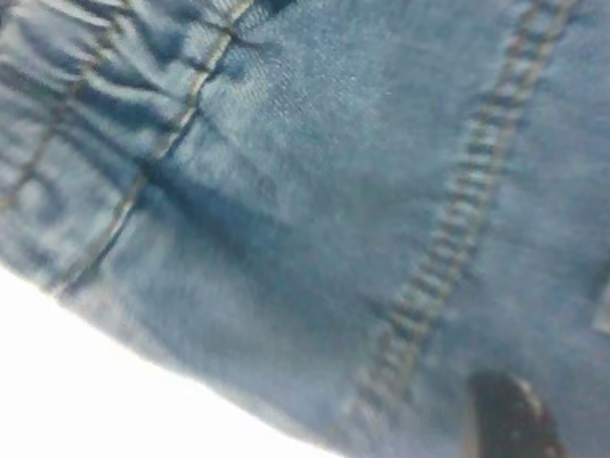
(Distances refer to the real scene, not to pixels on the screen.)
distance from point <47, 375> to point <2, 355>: 0.014 m.
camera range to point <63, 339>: 0.270 m.
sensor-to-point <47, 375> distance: 0.273 m.
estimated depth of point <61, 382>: 0.274 m.
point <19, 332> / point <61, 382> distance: 0.019 m.
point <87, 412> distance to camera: 0.278 m.
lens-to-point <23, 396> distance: 0.275 m.
